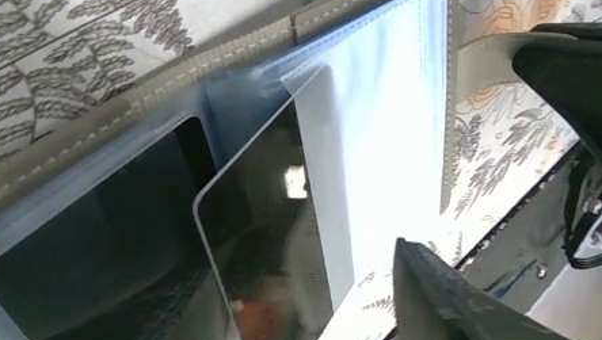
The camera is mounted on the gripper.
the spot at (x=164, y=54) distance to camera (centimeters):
12.6
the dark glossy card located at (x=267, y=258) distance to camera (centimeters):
15.1
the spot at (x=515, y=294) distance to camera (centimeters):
36.2
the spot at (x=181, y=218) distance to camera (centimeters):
14.0
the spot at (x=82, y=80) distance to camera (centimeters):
11.6
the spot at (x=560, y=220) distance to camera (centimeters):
36.9
